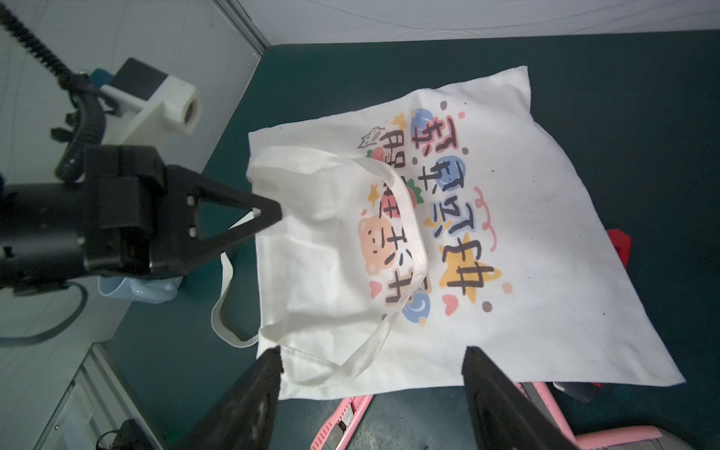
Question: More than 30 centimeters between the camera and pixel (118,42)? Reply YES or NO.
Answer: YES.

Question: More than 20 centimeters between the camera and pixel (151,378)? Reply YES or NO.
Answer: YES.

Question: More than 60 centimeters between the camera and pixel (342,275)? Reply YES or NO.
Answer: NO.

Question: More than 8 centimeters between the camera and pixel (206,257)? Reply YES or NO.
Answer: YES.

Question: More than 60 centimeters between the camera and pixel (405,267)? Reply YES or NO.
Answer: NO.

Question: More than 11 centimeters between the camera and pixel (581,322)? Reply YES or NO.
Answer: YES.

